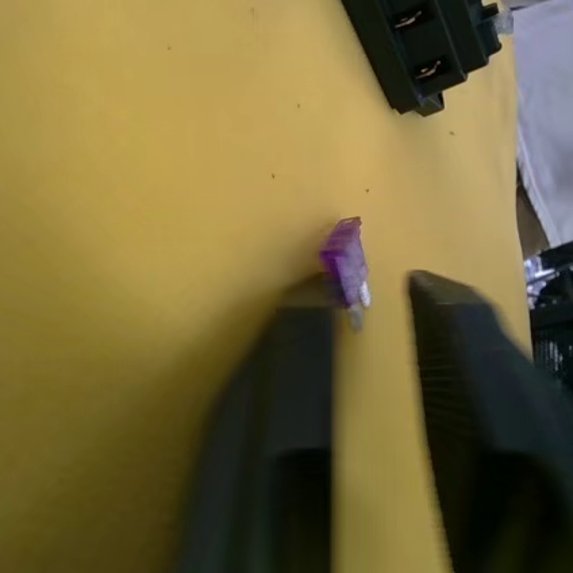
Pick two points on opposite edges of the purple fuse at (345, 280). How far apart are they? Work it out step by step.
Physical span ≈ 2.0 cm
Endpoints: (338, 221), (350, 315)
Apparent span = √((350 - 338)² + (315 - 221)²) = 95 px
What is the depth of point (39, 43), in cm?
6.5
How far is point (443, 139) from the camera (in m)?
0.199
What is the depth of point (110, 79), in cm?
7.3
